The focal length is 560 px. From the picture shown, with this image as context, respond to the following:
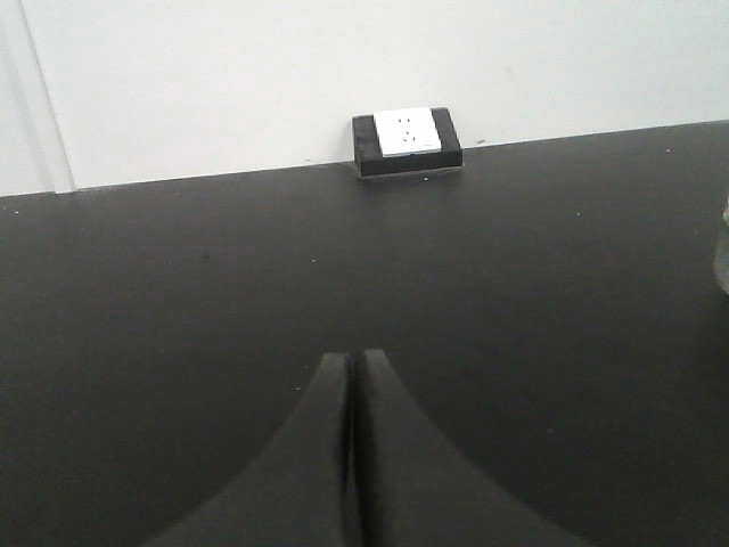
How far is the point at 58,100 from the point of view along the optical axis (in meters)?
0.797

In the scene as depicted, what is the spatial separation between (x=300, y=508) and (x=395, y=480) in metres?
0.014

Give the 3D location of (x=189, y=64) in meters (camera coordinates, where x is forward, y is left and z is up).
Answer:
(0.797, 0.227, 0.261)

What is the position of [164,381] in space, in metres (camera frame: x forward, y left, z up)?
(0.401, 0.132, -0.094)

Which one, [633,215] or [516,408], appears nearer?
[516,408]

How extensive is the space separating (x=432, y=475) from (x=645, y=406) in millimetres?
324

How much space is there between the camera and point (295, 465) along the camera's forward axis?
0.246 ft

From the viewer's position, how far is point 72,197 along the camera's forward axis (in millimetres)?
804

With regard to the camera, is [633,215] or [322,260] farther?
[633,215]

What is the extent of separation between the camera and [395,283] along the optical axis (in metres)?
0.506

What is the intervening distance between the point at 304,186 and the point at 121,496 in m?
0.522

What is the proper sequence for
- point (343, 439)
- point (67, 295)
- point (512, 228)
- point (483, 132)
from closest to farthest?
point (343, 439) < point (67, 295) < point (512, 228) < point (483, 132)

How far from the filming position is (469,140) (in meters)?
0.889

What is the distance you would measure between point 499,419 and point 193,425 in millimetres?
191

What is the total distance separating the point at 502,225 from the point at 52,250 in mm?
502

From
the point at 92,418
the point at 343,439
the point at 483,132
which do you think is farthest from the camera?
the point at 483,132

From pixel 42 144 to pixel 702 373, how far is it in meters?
0.840

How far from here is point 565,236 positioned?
0.570m

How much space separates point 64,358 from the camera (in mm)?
438

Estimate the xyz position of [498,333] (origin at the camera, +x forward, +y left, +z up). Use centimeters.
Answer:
(42.3, -11.2, -6.4)

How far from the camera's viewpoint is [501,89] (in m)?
0.859

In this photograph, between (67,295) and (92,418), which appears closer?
(92,418)

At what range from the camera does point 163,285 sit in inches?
21.22
